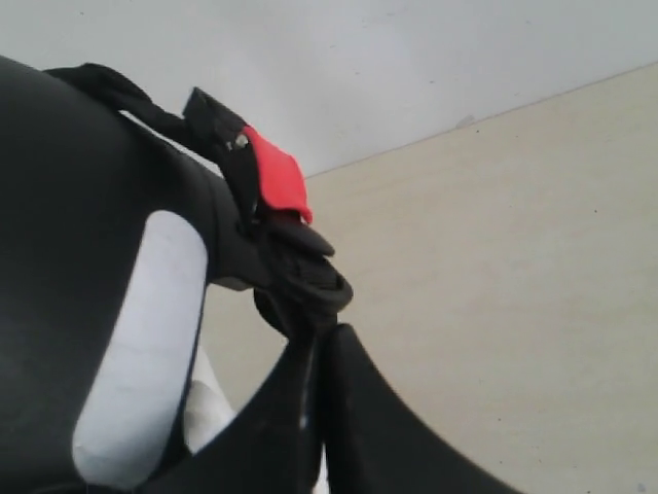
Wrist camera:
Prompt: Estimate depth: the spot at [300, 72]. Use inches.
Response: Looks like 20.7 in.

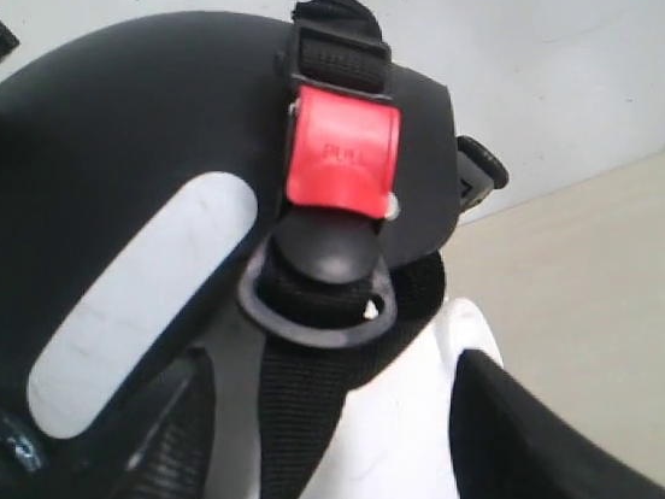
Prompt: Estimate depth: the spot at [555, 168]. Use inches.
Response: Looks like 24.5 in.

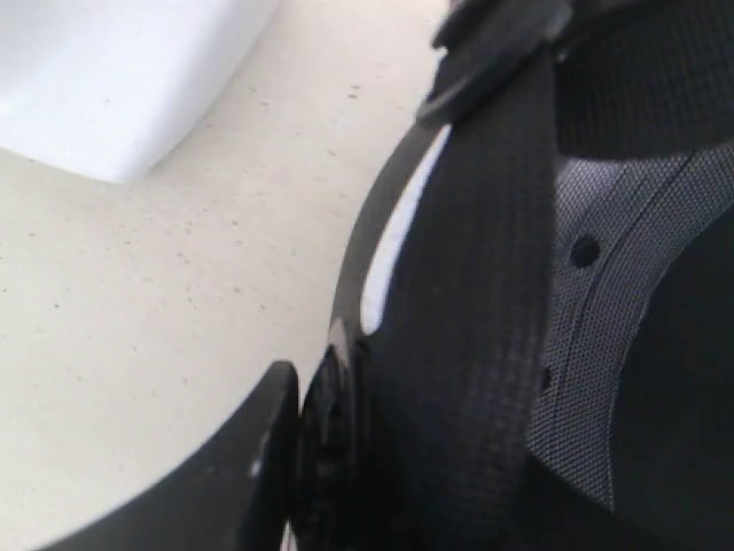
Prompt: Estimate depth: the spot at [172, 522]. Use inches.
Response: Looks like 2.5 in.

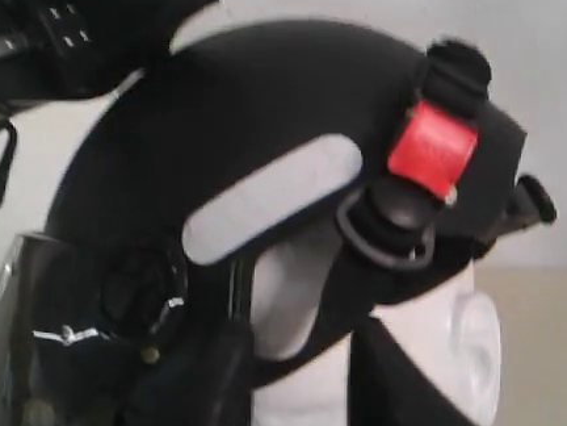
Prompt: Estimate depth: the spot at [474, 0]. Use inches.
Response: Looks like 24.0 in.

